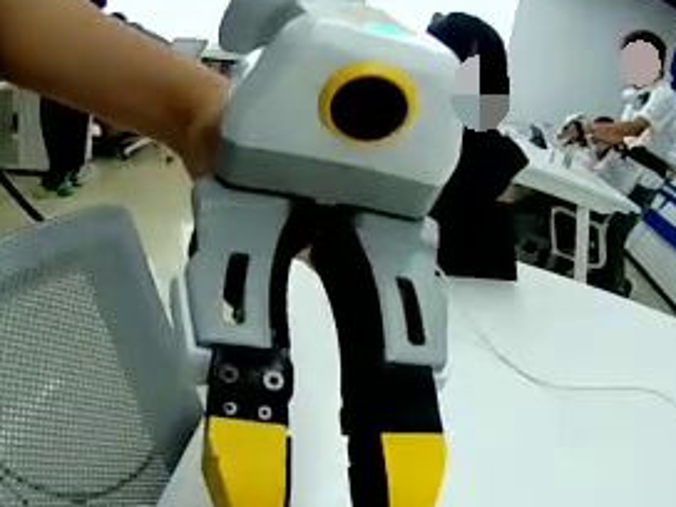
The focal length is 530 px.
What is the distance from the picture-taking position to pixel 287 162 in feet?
0.537

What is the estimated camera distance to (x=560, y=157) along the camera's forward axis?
109.80 inches

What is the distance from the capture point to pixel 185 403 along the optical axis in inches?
13.76

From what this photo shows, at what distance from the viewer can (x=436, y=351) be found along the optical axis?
157 millimetres

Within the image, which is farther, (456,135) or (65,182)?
(65,182)

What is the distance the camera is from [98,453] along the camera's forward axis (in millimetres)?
282

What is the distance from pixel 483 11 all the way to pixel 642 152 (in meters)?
2.395

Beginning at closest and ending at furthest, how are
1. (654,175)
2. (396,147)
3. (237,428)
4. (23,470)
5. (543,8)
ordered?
(237,428) → (396,147) → (23,470) → (654,175) → (543,8)

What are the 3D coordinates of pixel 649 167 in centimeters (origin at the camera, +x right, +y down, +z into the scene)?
(158.3, -53.5, 235.7)

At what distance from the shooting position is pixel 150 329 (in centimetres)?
32.8

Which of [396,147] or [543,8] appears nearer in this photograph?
[396,147]

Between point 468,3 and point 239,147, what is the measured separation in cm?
470.1

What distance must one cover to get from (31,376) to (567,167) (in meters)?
2.648

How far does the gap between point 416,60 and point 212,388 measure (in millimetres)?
108

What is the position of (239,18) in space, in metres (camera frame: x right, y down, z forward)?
(-0.030, -0.078, 0.156)

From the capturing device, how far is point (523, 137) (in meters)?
3.326

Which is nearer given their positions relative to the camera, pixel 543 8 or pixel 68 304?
pixel 68 304

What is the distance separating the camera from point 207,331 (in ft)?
0.465

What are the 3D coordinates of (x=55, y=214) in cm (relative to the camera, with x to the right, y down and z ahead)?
(-155.9, -29.3, 265.1)

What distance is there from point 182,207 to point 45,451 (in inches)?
113.55

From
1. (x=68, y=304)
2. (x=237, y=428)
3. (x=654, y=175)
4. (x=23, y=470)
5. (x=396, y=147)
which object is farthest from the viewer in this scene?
(x=654, y=175)

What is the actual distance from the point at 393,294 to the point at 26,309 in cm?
20.7

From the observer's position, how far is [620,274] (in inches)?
98.11
